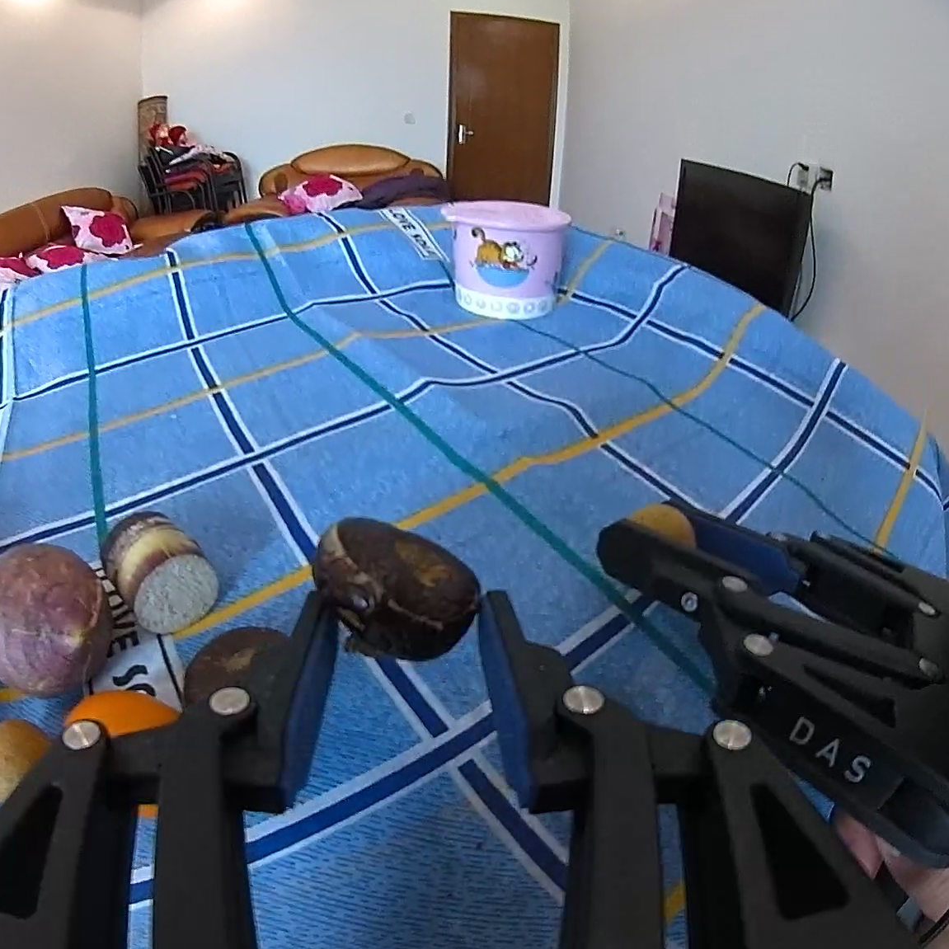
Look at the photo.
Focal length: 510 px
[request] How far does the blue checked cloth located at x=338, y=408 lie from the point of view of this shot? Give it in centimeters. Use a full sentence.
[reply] The range from the camera to the blue checked cloth located at x=338, y=408 is 26.2 centimeters.
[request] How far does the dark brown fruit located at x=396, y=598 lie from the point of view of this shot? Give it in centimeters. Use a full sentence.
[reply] The range from the camera to the dark brown fruit located at x=396, y=598 is 10.1 centimeters.
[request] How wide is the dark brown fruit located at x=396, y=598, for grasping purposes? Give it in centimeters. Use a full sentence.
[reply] In reality, the dark brown fruit located at x=396, y=598 is 3.7 centimeters wide.
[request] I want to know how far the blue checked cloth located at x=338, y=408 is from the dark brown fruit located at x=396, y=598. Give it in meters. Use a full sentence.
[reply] The actual distance between the blue checked cloth located at x=338, y=408 and the dark brown fruit located at x=396, y=598 is close to 0.176 meters.
